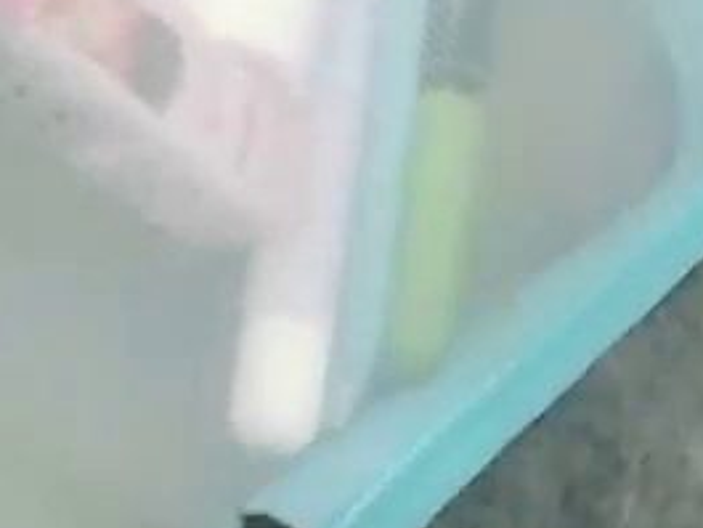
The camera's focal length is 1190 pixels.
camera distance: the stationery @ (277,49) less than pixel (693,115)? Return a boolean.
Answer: true
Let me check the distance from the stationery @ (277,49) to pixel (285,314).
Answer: 4 centimeters
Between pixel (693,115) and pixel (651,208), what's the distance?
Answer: 2 centimeters
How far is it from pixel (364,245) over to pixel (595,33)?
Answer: 5 centimeters
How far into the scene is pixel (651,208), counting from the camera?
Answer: 19 centimeters
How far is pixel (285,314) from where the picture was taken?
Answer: 18 centimeters
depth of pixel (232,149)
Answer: 17 centimeters
